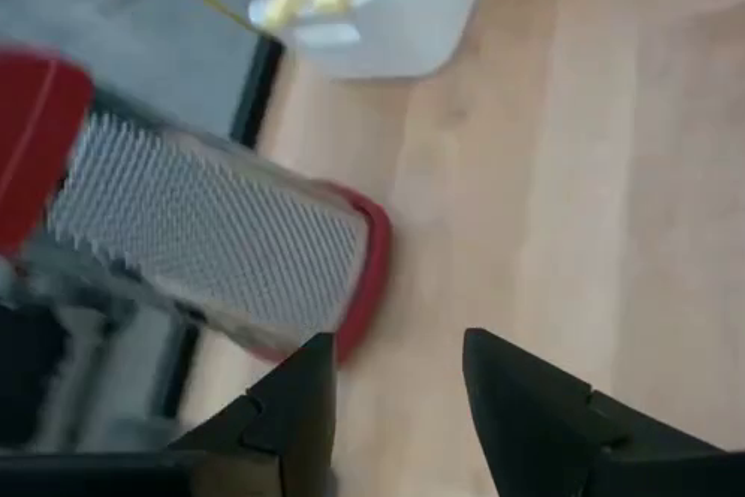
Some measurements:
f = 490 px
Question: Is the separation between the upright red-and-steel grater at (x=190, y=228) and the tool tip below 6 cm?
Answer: no

